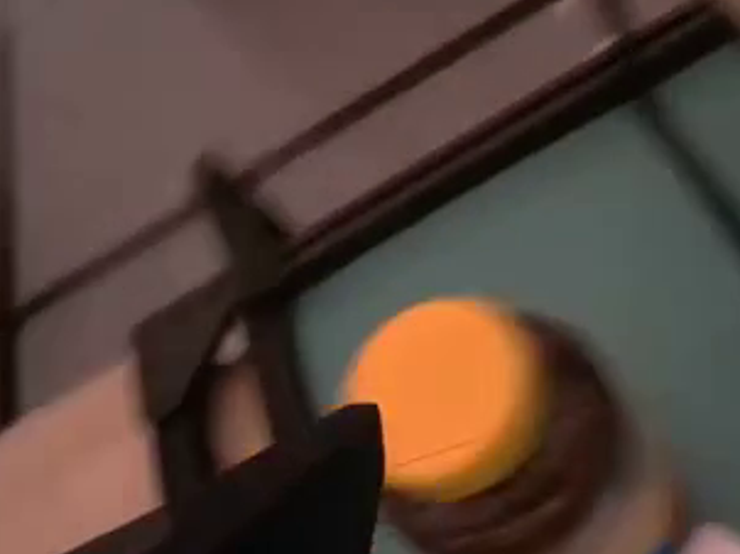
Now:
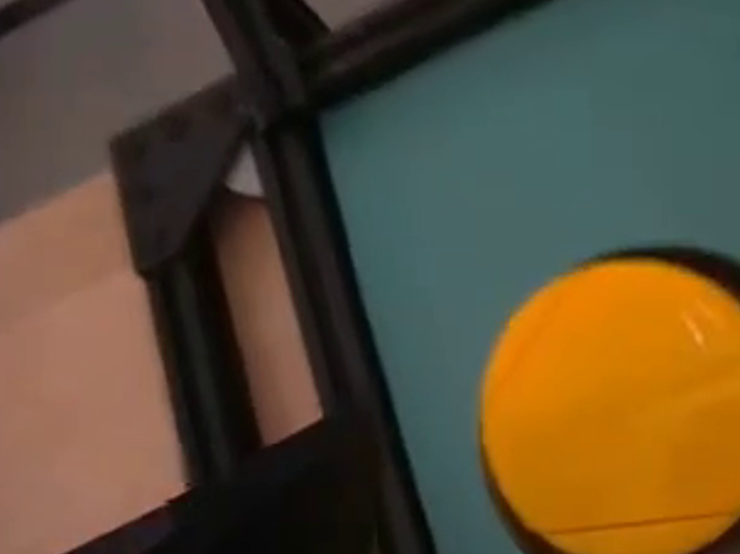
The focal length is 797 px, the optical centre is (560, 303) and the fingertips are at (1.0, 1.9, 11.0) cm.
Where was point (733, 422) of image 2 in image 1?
[504, 387]
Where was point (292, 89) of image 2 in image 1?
[267, 278]
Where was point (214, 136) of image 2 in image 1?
[206, 319]
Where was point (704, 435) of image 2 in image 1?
[486, 393]
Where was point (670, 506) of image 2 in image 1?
[465, 443]
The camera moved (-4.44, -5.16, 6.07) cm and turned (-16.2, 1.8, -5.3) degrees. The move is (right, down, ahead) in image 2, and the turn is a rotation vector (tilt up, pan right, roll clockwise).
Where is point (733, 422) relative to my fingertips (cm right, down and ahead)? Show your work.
Match in image 1: (504, 387)
Lens distortion: small
Without the rotation = (504, 387) rotated by (16.2, -1.8, 5.3) degrees = (481, 153)
Shift in y = 153 − 422 = -269 px
Pixels from centre = 153 − 303 = -150 px
Depth = (focal length × move down − pixels from centre × move ahead) / shift = (797 × (-5.16) − (-150) × 6.07) / (-269) = (-4112.52 − (-910.5)) / (-269) = -3202.02 / (-269) = 11.9 cm
Right of the camera = (x − centre x) × depth / focal length = (733 − 560) × 11.9 / 797 = 2.6 cm
Down from the camera = (y − centre y) × depth / focal length = (422 − 303) × 11.9 / 797 = 1.8 cm
From the fingertips = (right, down, depth) − fingertips = (2.6, 1.8, 11.9) − (1.0, 1.9, 11.0) = (1.6, -0.1, 0.9) cm
If I closed now, would that point be between the fingertips? maybe
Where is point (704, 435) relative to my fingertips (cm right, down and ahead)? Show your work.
Match in image 1: (486, 393)
Lens distortion: small
Without the rotation = (486, 393) rotated by (16.2, -1.8, 5.3) degrees = (462, 158)
Shift in y = 158 − 435 = -277 px
Pixels from centre = 158 − 303 = -145 px
Depth = (focal length × move down − pixels from centre × move ahead) / shift = (797 × (-5.16) − (-145) × 6.07) / (-277) = (-4112.52 − (-880.15)) / (-277) = -3232.37 / (-277) = 11.7 cm
Right of the camera = (x − centre x) × depth / focal length = (704 − 560) × 11.7 / 797 = 2.1 cm
Down from the camera = (y − centre y) × depth / focal length = (435 − 303) × 11.7 / 797 = 1.9 cm
From the fingertips = (right, down, depth) − fingertips = (2.1, 1.9, 11.7) − (1.0, 1.9, 11.0) = (1.1, 0.0, 0.7) cm
If I closed now, would that point be between the fingertips? maybe
